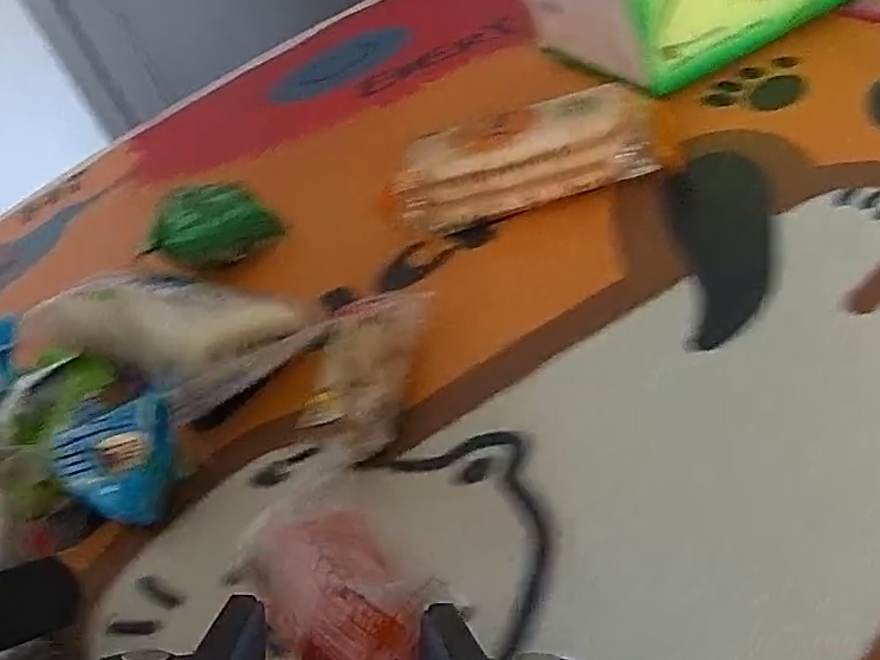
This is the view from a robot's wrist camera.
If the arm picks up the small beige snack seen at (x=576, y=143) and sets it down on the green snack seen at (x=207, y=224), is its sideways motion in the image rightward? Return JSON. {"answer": "no"}
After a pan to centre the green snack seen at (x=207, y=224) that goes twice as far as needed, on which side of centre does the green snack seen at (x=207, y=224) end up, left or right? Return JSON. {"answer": "right"}
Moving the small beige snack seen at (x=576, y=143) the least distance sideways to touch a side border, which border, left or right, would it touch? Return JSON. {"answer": "right"}
